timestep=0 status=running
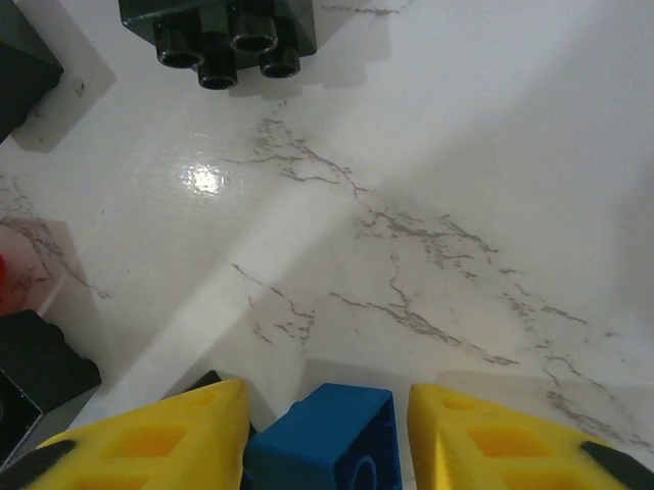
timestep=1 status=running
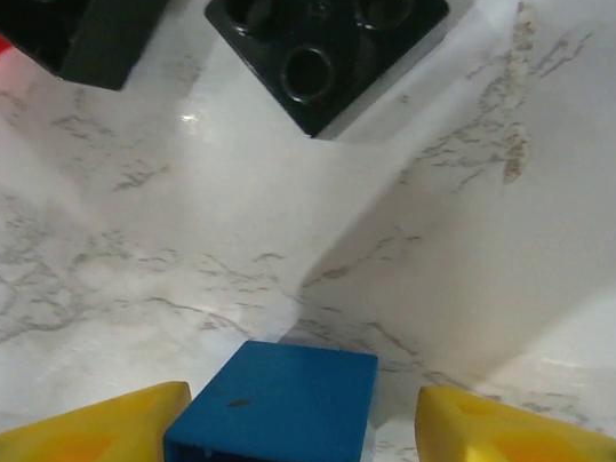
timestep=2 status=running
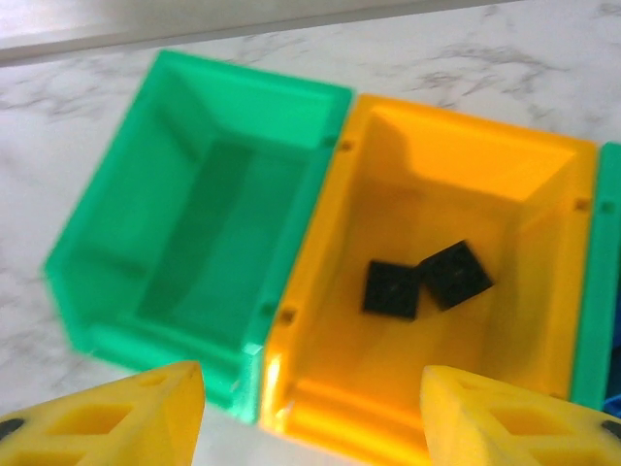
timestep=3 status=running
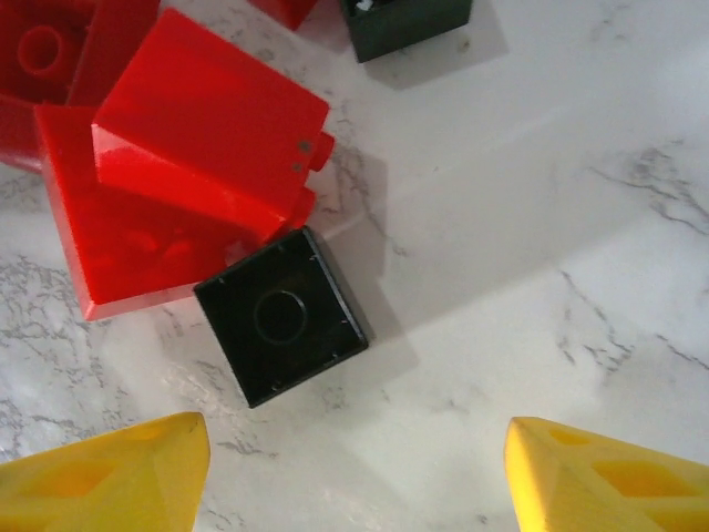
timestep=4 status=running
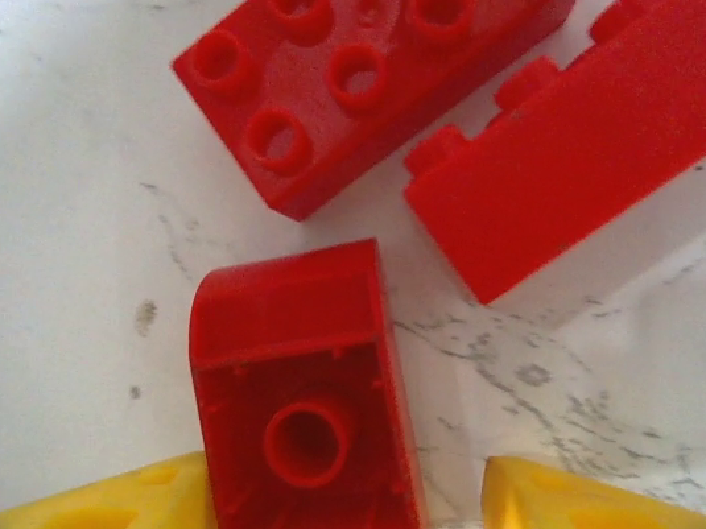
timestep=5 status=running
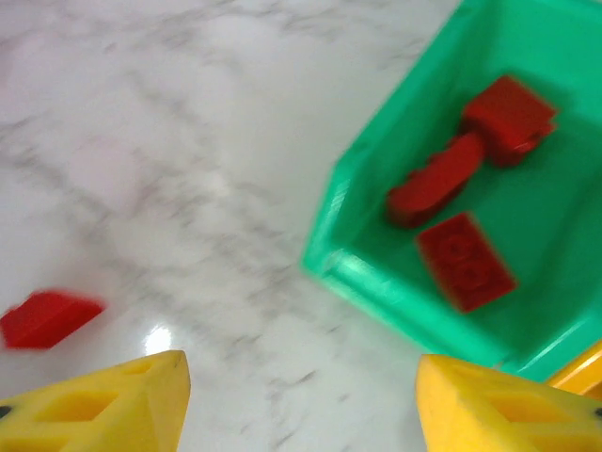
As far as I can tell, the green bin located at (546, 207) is two hundred nineteen millimetres from the camera.
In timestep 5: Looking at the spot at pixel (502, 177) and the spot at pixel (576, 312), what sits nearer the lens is the spot at pixel (576, 312).
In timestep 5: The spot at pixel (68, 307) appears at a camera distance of two hundred fifteen millimetres.
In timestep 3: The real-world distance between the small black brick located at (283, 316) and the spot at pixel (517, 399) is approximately sixty-five millimetres.
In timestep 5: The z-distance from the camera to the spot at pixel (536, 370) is one hundred forty-eight millimetres.
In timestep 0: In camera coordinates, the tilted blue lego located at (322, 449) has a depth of seventy-six millimetres.
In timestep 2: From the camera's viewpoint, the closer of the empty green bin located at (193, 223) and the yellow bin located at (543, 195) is the yellow bin.
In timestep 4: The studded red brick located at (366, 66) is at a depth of eighty-one millimetres.
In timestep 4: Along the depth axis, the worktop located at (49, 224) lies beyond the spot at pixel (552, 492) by thirty-nine millimetres.
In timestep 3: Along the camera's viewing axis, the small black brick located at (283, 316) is one hundred one millimetres out.
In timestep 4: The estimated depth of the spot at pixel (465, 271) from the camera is sixty-eight millimetres.
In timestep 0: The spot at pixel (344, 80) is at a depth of ninety-eight millimetres.
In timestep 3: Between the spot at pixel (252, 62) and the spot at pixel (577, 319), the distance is one hundred millimetres.
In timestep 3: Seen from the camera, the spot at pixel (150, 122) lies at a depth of seventy-nine millimetres.
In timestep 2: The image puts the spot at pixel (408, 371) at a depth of two hundred twenty-six millimetres.
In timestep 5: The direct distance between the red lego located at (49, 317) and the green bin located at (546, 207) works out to two hundred ninety-nine millimetres.
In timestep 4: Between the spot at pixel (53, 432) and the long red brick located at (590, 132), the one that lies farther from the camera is the spot at pixel (53, 432).
